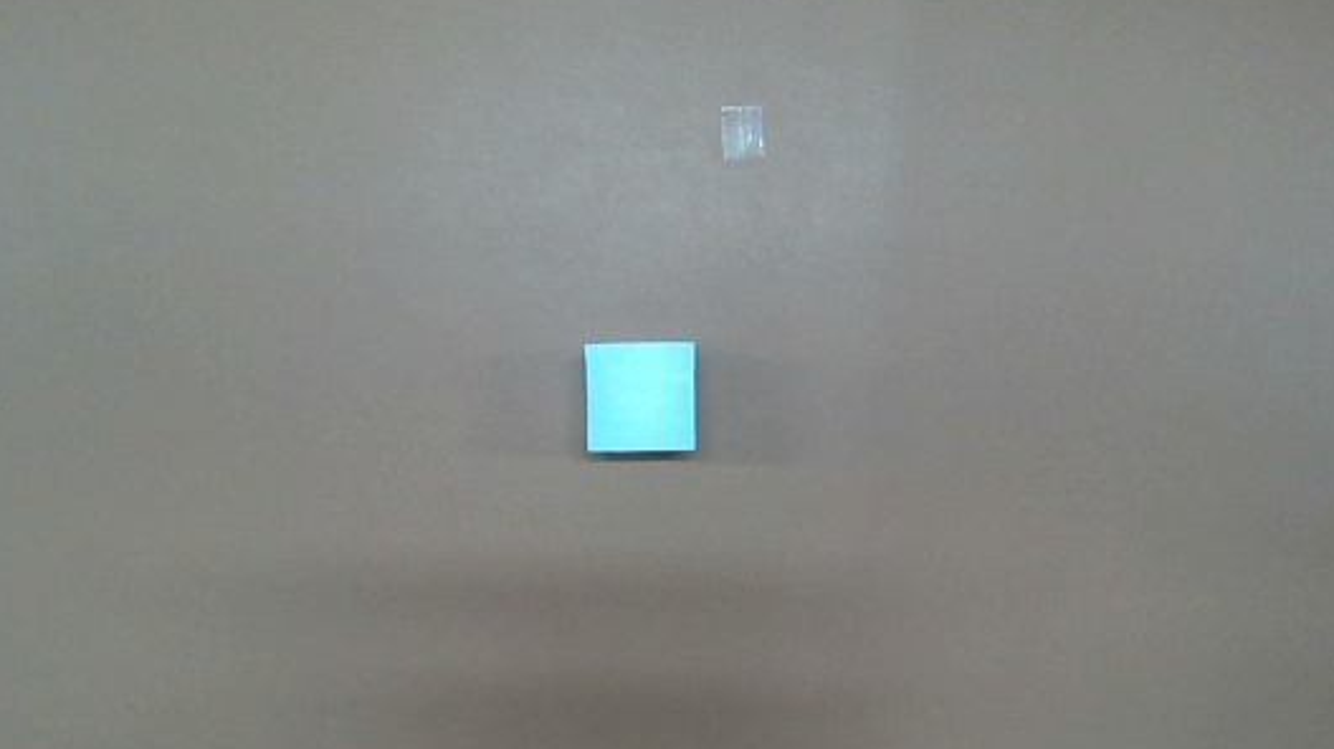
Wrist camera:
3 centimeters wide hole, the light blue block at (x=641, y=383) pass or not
No

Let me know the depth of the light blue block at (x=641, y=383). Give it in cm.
Approximately 56.2 centimeters.

